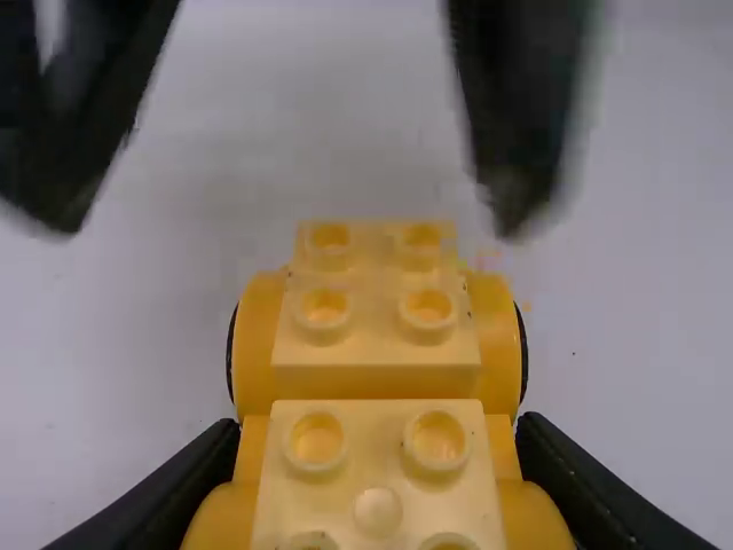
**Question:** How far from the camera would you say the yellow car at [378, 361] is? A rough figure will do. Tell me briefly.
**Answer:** Close to 7 cm.

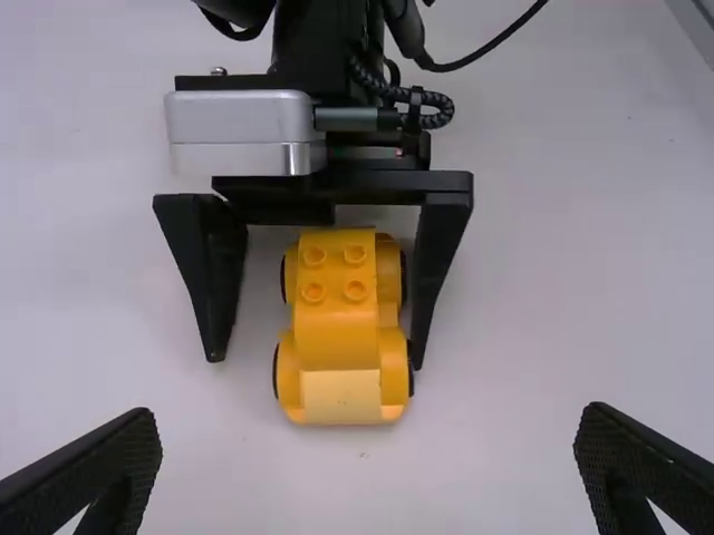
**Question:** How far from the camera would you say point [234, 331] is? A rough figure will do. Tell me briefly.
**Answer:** Close to 22 cm.

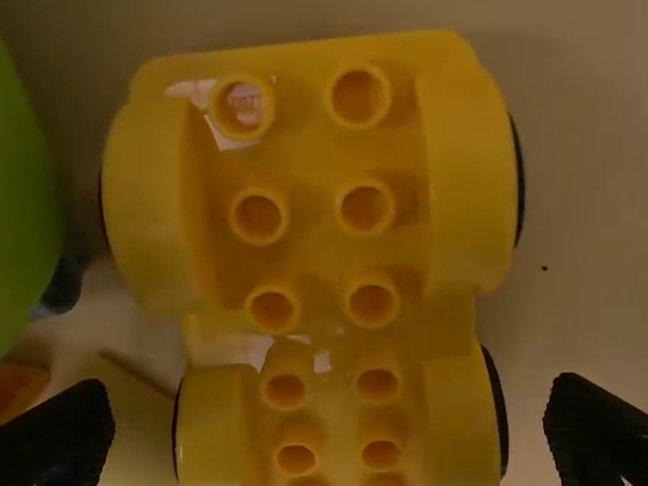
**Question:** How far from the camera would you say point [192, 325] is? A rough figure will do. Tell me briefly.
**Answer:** Close to 8 cm.

